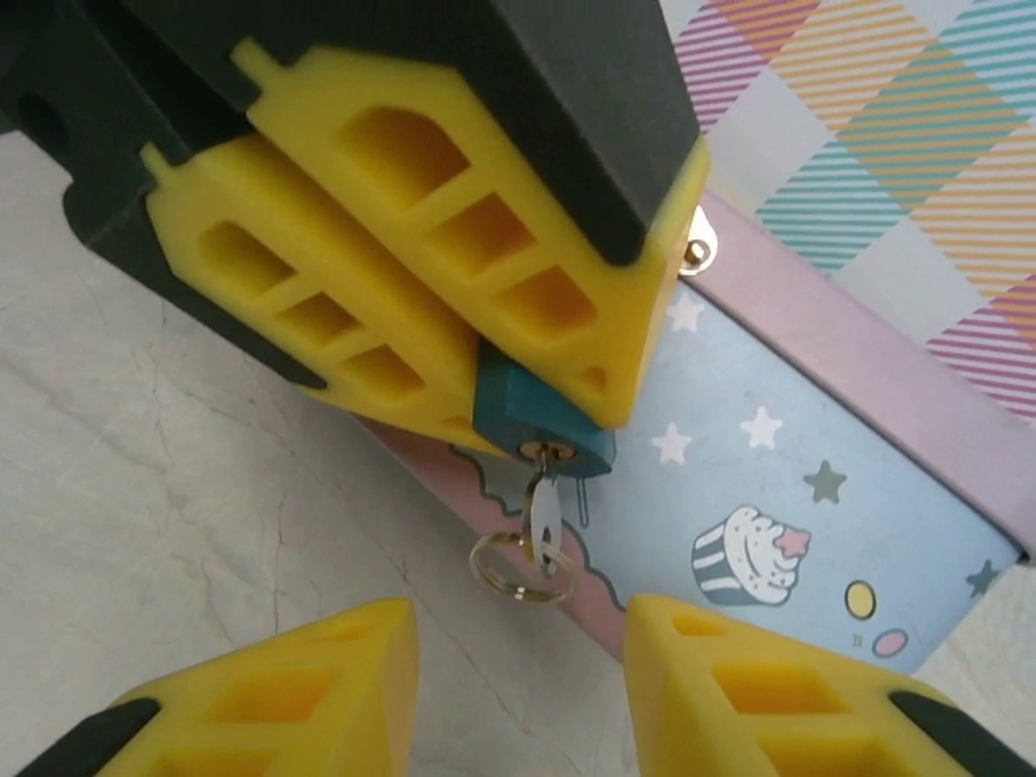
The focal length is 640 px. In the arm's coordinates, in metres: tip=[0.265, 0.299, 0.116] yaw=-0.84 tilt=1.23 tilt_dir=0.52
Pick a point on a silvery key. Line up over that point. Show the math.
Silvery key: at (546, 510)
Spot straight below the gripper: (310, 760)
Offset right in the image ~ 0.003 m
Offset up in the image ~ 0.019 m
Image right, in the arm's axes = (cos(yaw), sin(yaw)) = (cos(-0.84), sin(-0.84)) = (0.667, -0.745)
Image up, in the arm's axes = (-sin(yaw), cos(yaw)) = (0.745, 0.667)
Move = offset right * image right + offset up * image up = 0.003 * (0.667, -0.745) + 0.019 * (0.745, 0.667) = (0.016, 0.010) m
Goal = tip + move = (0.265, 0.299) + (0.016, 0.010) = (0.281, 0.309) m
Length of the move = sqrt(0.016**2 + 0.010**2) = 0.019 m
Lined up before the move (within 0.02 m)? 0.019 < 0.02, so yes
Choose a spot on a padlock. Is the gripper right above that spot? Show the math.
Padlock: at (543, 424)
Spot straight below the gripper: (310, 760)
Offset right in the image ~ -0.009 m (as if seen from straight overhead; perspective puts the point's pixel right of the landing spot)
Offset up in the image ~ 0.018 m
Image right, in the arm's axes = (cos(yaw), sin(yaw)) = (cos(-0.84), sin(-0.84)) = (0.667, -0.745)
Image up, in the arm's axes = (-sin(yaw), cos(yaw)) = (0.745, 0.667)
Move = offset right * image right + offset up * image up = -0.009 * (0.667, -0.745) + 0.018 * (0.745, 0.667) = (0.007, 0.019) m
Goal = tip + move = (0.265, 0.299) + (0.007, 0.019) = (0.272, 0.318) m
Length of the move = sqrt(0.007**2 + 0.019**2) = 0.02025 m
Lined up (within 0.02 m)? 0.02025 >= 0.02, so no
